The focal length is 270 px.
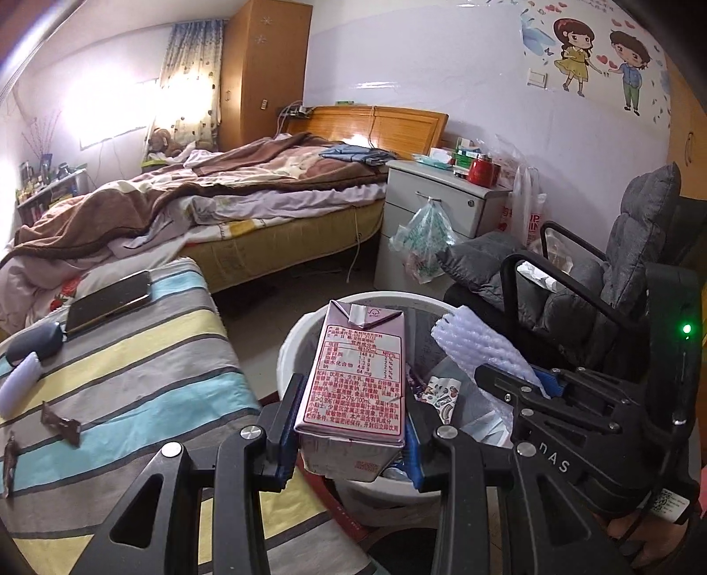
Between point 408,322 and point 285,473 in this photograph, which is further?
point 408,322

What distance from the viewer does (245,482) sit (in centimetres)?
5.5

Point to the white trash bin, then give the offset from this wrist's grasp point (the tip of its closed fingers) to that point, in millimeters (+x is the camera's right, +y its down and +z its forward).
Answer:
[289,350], offset (-57, 2, 118)

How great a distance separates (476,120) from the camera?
3.027 ft

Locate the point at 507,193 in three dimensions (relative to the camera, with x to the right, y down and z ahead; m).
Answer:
(0.572, -0.423, 0.804)

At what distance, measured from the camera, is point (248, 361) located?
86.7 centimetres

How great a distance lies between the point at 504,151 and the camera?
2.585 ft

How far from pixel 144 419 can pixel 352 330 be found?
0.678ft

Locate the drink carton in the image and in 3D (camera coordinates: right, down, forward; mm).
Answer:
[355, 376], at (2, 22, 90)

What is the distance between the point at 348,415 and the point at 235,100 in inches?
95.31

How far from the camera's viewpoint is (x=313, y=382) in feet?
0.287

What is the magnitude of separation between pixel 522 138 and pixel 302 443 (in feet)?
4.180

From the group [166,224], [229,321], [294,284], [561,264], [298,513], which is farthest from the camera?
[294,284]

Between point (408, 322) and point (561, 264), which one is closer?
point (408, 322)

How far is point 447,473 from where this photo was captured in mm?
64

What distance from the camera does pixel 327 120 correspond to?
59.31 inches

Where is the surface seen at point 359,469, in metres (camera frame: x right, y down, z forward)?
(0.004, 0.063, 0.095)

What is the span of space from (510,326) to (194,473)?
1.640 feet

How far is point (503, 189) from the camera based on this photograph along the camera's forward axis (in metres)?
0.773
